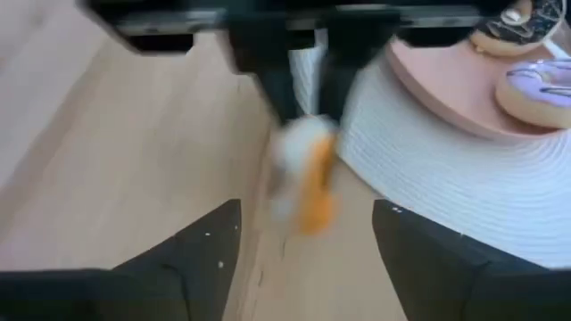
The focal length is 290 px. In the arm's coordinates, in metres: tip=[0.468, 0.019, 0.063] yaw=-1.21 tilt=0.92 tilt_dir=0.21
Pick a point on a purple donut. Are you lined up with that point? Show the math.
Purple donut: pixel (540, 77)
Spot straight below the gripper: (277, 257)
Offset right in the picture ≈ 0.220 m
Offset up in the picture ≈ 0.151 m
Picture right, in the arm's axes = (cos(yaw), sin(yaw)) = (cos(-1.21), sin(-1.21)) = (0.353, -0.936)
Picture up, in the arm's axes = (-sin(yaw), cos(yaw)) = (0.936, 0.353)
Move = offset right * picture right + offset up * picture up = 0.220 * (0.353, -0.936) + 0.151 * (0.936, 0.353) = (0.219, -0.153) m
Goal = tip + move = (0.468, 0.019) + (0.219, -0.153) = (0.687, -0.134) m
Length of the move = sqrt(0.219^2 + (-0.153)^2) = 0.267 m
Lined up (within 0.02 m)? 0.267 >= 0.02, so no
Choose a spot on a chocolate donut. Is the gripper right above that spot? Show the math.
Chocolate donut: pixel (510, 34)
Spot straight below the gripper: (277, 257)
Offset right in the picture ≈ 0.220 m
Offset up in the picture ≈ 0.211 m
Picture right, in the arm's axes = (cos(yaw), sin(yaw)) = (cos(-1.21), sin(-1.21)) = (0.353, -0.936)
Picture up, in the arm's axes = (-sin(yaw), cos(yaw)) = (0.936, 0.353)
Move = offset right * picture right + offset up * picture up = 0.220 * (0.353, -0.936) + 0.211 * (0.936, 0.353) = (0.275, -0.131) m
Goal = tip + move = (0.468, 0.019) + (0.275, -0.131) = (0.743, -0.112) m
Length of the move = sqrt(0.275^2 + (-0.131)^2) = 0.305 m
Lined up (within 0.02 m)? 0.305 >= 0.02, so no
